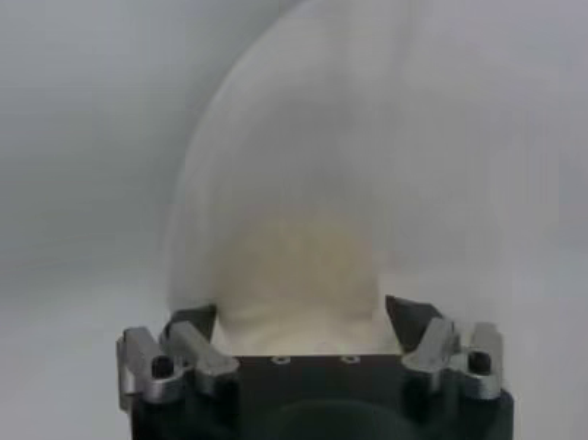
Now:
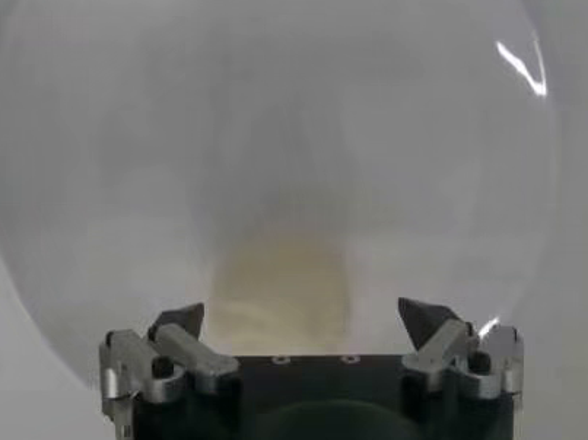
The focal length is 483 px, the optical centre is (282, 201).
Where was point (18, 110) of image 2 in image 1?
[195, 221]
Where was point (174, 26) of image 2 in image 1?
[335, 131]
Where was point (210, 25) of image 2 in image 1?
[368, 127]
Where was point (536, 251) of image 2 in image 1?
out of view
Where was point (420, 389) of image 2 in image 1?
on the gripper
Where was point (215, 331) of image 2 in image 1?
hidden
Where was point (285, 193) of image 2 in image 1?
[437, 287]
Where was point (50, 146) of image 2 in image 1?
[221, 253]
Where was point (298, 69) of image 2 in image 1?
[450, 164]
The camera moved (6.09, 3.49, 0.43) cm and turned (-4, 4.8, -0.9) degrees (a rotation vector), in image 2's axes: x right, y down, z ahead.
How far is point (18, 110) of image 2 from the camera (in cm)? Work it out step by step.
Same point in image 1: (195, 221)
Lens distortion: small
Without the rotation = (195, 221) rotated by (4, -4.8, 0.9) degrees = (152, 186)
Disparity in x = 152 − 18 = 134 px
Pixels from centre = 152 − 282 = -130 px
Depth = (focal length × move right − pixels from centre × move ahead) / disparity = (483 × 6.09 − (-130) × 0.43) / 134 = (2941.47 − (-55.9)) / 134 = 2997.37 / 134 = 22.4 cm
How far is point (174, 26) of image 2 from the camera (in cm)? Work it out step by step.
Same point in image 1: (335, 131)
Lens distortion: small
Without the rotation = (335, 131) rotated by (4, -4.8, 0.9) degrees = (296, 97)
Disparity in x = 296 − 174 = 122 px
Pixels from centre = 296 − 282 = 14 px
Depth = (focal length × move right − pixels from centre × move ahead) / disparity = (483 × 6.09 − 14 × 0.43) / 122 = (2941.47 − 6.02) / 122 = 2935.45 / 122 = 24.1 cm
